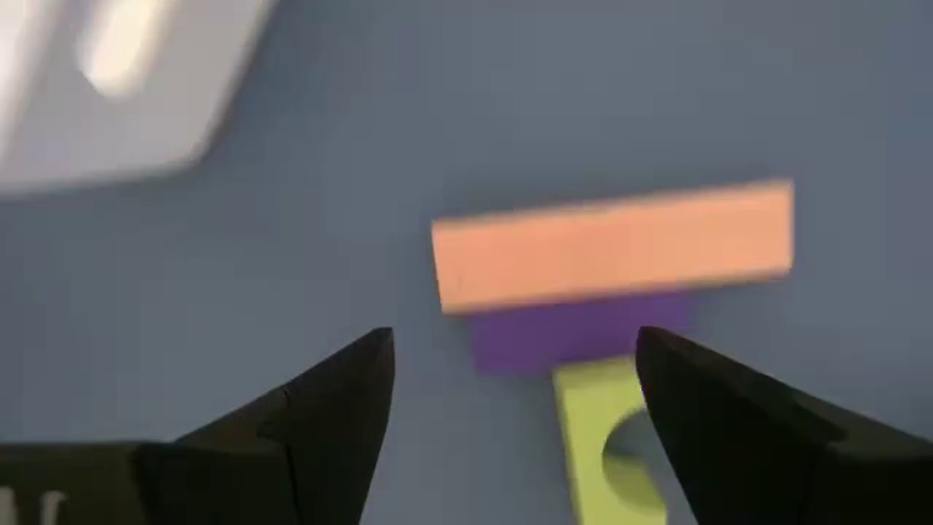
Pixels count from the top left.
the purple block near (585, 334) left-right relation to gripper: right
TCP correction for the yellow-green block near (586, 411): right 3 centimetres / down 5 centimetres
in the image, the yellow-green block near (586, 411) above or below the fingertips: below
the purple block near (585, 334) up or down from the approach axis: down
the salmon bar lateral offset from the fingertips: right 4 centimetres
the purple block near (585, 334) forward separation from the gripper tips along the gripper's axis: 6 centimetres
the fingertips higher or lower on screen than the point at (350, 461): higher
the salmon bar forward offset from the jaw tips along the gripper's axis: 6 centimetres
